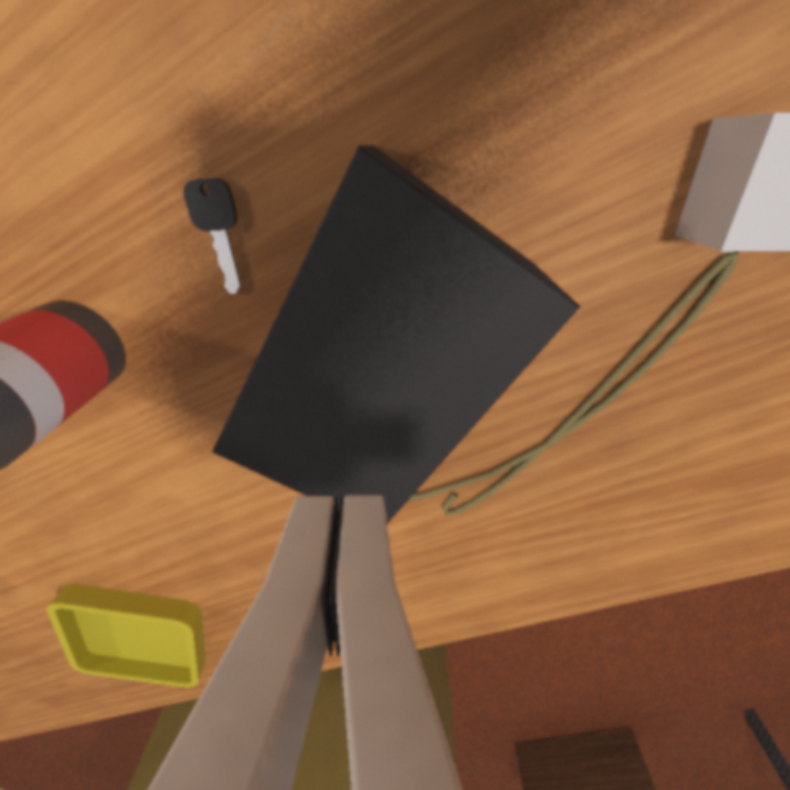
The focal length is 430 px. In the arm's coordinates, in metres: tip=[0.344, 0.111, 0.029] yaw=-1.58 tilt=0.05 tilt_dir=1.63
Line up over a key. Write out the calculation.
Key: at (215, 220)
Spot straight below the gripper: (363, 399)
Gap right in the picture ≈ -0.061 m
Gap up in the picture ≈ 0.048 m
Picture right, in the arm's axes = (cos(yaw), sin(yaw)) = (cos(-1.58), sin(-1.58)) = (-0.009, -1.000)
Picture up, in the arm's axes = (-sin(yaw), cos(yaw)) = (1.000, -0.009)
Move = gap right × picture right + gap up × picture up = -0.061 × (-0.009, -1.000) + 0.048 × (1.000, -0.009) = (0.049, 0.061) m
Goal = tip + move = (0.344, 0.111) + (0.049, 0.061) = (0.393, 0.172) m
Length of the move = √(0.049² + 0.061²) = 0.078 m
Already lined up (within 0.02 m)? 0.078 ≥ 0.02, so no
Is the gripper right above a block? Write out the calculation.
Block: at (769, 184)
Spot straight below the gripper: (363, 399)
Gap right in the picture ≈ 0.126 m
Gap up in the picture ≈ 0.061 m
Picture right, in the arm's axes = (cos(yaw), sin(yaw)) = (cos(-1.58), sin(-1.58)) = (-0.009, -1.000)
Picture up, in the arm's axes = (-sin(yaw), cos(yaw)) = (1.000, -0.009)
Move = gap right × picture right + gap up × picture up = 0.126 × (-0.009, -1.000) + 0.061 × (1.000, -0.009) = (0.060, -0.127) m
Goal = tip + move = (0.344, 0.111) + (0.060, -0.127) = (0.404, -0.016) m
Length of the move = √(0.060² + (-0.127)²) = 0.140 m
Lined up (within 0.02 m)? 0.140 ≥ 0.02, so no
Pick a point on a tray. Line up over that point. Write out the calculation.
Tray: at (130, 636)
Spot straight below the gripper: (363, 399)
Gap right in the picture ≈ -0.202 m
Gap up in the picture ≈ -0.252 m
Picture right, in the arm's axes = (cos(yaw), sin(yaw)) = (cos(-1.58), sin(-1.58)) = (-0.009, -1.000)
Picture up, in the arm's axes = (-sin(yaw), cos(yaw)) = (1.000, -0.009)
Move = gap right × picture right + gap up × picture up = -0.202 × (-0.009, -1.000) + (-0.252) × (1.000, -0.009) = (-0.250, 0.204) m
Goal = tip + move = (0.344, 0.111) + (-0.250, 0.204) = (0.094, 0.315) m
Length of the move = √((-0.250)² + 0.204²) = 0.323 m
Already lined up (within 0.02 m)? 0.323 ≥ 0.02, so no
